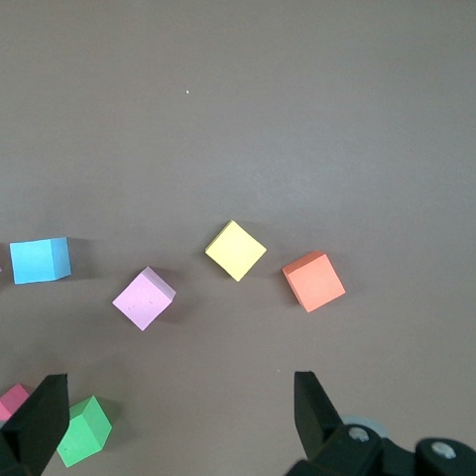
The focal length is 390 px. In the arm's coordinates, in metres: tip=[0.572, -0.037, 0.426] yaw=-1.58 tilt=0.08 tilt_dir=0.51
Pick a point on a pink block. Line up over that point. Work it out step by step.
Pink block: pixel (148, 297)
Where the gripper would land: (208, 265)
Offset right in the picture ≈ -0.084 m
Offset up in the picture ≈ -0.037 m
Picture right, in the arm's axes = (cos(yaw), sin(yaw)) = (cos(-1.58), sin(-1.58)) = (-0.009, -1.000)
Picture up, in the arm's axes = (-sin(yaw), cos(yaw)) = (1.000, -0.009)
Move = offset right * picture right + offset up * picture up = -0.084 * (-0.009, -1.000) + (-0.037) * (1.000, -0.009) = (-0.036, 0.084) m
Goal = tip + move = (0.572, -0.037) + (-0.036, 0.084) = (0.536, 0.047) m
Distance to move = sqrt((-0.036)^2 + 0.084^2) = 0.091 m
Lined up before moving (within 0.02 m)? 0.091 >= 0.02, so no
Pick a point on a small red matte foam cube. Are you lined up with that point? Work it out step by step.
Small red matte foam cube: pixel (310, 275)
Where the gripper would land: (208, 265)
Offset right in the picture ≈ 0.143 m
Offset up in the picture ≈ -0.008 m
Picture right, in the arm's axes = (cos(yaw), sin(yaw)) = (cos(-1.58), sin(-1.58)) = (-0.009, -1.000)
Picture up, in the arm's axes = (-sin(yaw), cos(yaw)) = (1.000, -0.009)
Move = offset right * picture right + offset up * picture up = 0.143 * (-0.009, -1.000) + (-0.008) * (1.000, -0.009) = (-0.009, -0.143) m
Goal = tip + move = (0.572, -0.037) + (-0.009, -0.143) = (0.563, -0.180) m
Distance to move = sqrt((-0.009)^2 + (-0.143)^2) = 0.143 m
Lined up (within 0.02 m)? 0.143 >= 0.02, so no
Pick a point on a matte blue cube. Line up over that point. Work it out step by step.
Matte blue cube: pixel (42, 260)
Where the gripper would land: (208, 265)
Offset right in the picture ≈ -0.231 m
Offset up in the picture ≈ 0.016 m
Picture right, in the arm's axes = (cos(yaw), sin(yaw)) = (cos(-1.58), sin(-1.58)) = (-0.009, -1.000)
Picture up, in the arm's axes = (-sin(yaw), cos(yaw)) = (1.000, -0.009)
Move = offset right * picture right + offset up * picture up = -0.231 * (-0.009, -1.000) + 0.016 * (1.000, -0.009) = (0.018, 0.231) m
Goal = tip + move = (0.572, -0.037) + (0.018, 0.231) = (0.590, 0.194) m
Distance to move = sqrt(0.018^2 + 0.231^2) = 0.232 m
Lined up before moving (within 0.02 m)? 0.232 >= 0.02, so no
